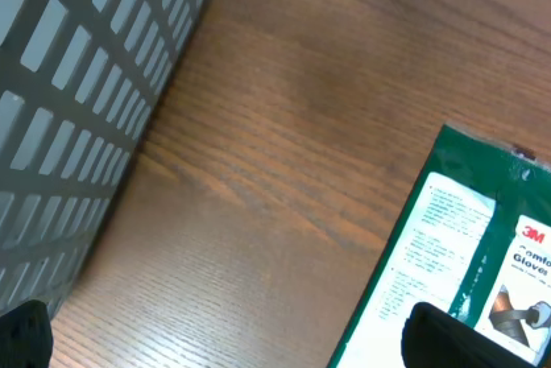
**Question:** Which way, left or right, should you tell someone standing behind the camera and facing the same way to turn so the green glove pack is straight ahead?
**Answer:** right

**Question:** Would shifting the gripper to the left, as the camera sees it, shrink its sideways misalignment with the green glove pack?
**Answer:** no

